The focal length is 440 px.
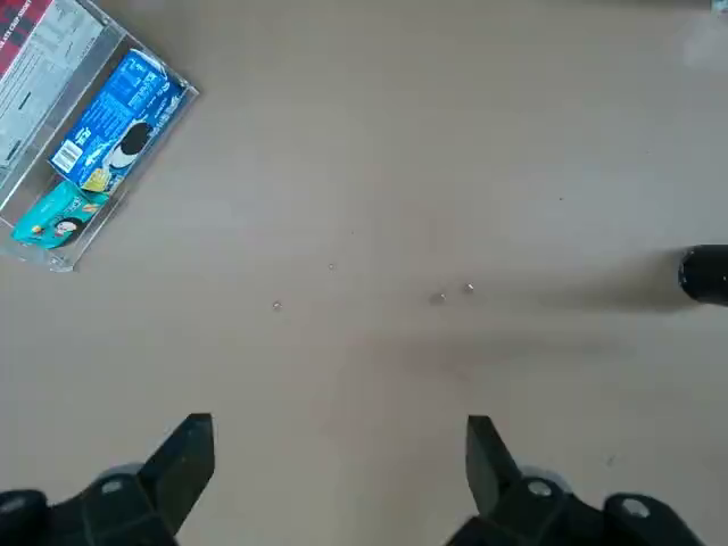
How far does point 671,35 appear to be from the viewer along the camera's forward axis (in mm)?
614

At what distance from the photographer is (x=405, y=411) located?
0.65 m

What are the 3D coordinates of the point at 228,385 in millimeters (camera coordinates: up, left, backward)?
(-153, 199, -636)

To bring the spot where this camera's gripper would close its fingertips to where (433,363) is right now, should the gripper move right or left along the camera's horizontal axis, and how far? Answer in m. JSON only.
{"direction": "right", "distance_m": 0.107}

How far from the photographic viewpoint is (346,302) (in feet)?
2.07

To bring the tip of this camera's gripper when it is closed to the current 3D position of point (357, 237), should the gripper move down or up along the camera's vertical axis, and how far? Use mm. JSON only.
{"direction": "up", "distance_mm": 110}

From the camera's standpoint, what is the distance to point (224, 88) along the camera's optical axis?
1.981ft

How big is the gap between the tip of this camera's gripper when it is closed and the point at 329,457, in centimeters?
53.8

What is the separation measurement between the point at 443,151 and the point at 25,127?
1.676 ft

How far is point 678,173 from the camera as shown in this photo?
629 millimetres

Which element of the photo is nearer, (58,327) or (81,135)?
(81,135)

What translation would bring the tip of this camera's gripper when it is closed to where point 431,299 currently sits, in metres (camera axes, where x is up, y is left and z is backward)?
(0.021, -0.102, -0.478)

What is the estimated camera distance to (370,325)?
635 mm

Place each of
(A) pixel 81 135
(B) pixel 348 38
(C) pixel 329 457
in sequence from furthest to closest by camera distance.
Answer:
(C) pixel 329 457
(B) pixel 348 38
(A) pixel 81 135

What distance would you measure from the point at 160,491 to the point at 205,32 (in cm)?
64.7

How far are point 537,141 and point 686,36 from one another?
0.828 feet

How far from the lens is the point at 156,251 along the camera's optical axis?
2.032ft

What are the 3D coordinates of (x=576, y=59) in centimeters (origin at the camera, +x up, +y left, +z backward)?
(30.8, -29.5, -61.3)

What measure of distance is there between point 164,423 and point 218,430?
8.0 centimetres

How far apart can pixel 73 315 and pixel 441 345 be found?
0.53 m

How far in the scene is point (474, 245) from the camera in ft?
2.07

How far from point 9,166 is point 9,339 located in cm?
26.0

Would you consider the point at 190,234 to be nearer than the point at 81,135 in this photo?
No

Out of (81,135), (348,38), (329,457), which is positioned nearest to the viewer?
(81,135)

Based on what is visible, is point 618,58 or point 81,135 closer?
point 81,135

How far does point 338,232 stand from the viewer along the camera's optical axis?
24.55 inches

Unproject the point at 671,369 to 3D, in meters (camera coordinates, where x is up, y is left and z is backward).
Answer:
(-0.134, -0.455, -0.651)
